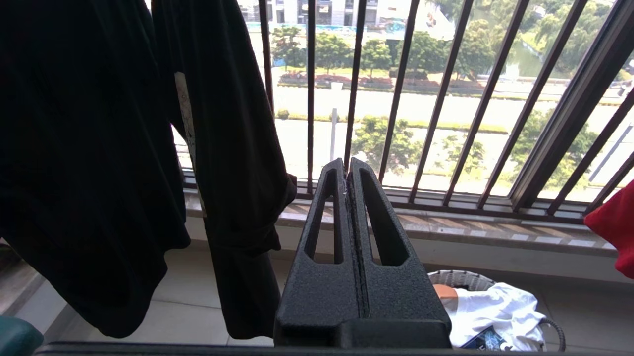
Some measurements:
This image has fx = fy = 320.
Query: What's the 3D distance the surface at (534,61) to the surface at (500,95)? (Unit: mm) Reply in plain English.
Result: The direct distance between the surface at (534,61) and the surface at (500,95) works out to 115 millimeters.
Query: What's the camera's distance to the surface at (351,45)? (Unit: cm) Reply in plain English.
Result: The surface at (351,45) lies at roughly 91.9 centimeters from the camera.
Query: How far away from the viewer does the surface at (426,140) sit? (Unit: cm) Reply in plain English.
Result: From where the picture was taken, the surface at (426,140) is about 106.4 centimeters away.
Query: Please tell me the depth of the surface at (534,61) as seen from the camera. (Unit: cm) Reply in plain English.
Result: The distance between the lens and the surface at (534,61) is 88.4 centimeters.
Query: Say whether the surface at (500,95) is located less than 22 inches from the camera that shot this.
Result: no
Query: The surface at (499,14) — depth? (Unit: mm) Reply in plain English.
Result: The z-distance from the camera to the surface at (499,14) is 817 millimeters.
